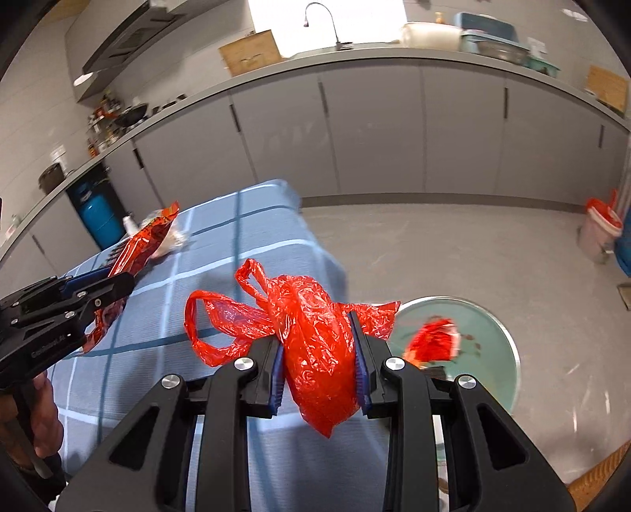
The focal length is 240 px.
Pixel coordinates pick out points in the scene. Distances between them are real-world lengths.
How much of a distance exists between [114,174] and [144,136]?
559mm

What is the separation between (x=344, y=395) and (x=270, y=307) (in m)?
0.050

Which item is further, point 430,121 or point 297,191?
point 297,191

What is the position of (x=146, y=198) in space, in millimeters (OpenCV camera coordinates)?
(-1260, -449, 1451)

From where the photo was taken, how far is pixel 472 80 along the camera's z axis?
64.8 centimetres

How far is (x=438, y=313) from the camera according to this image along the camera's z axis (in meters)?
0.322

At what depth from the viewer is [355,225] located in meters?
1.148

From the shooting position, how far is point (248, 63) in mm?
1086

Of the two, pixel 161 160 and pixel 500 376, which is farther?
pixel 161 160

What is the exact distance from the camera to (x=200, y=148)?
1.135m

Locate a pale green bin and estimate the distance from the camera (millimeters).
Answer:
(497,350), 254 millimeters

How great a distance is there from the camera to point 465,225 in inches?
39.26

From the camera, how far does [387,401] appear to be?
63mm

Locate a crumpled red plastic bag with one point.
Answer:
(315,335)

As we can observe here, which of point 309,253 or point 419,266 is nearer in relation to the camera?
point 309,253

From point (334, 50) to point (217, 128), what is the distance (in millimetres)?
861

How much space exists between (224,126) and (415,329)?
3.938 ft

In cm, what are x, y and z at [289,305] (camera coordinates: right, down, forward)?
(-1.1, 2.0, 10.4)

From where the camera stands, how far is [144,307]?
27.6cm
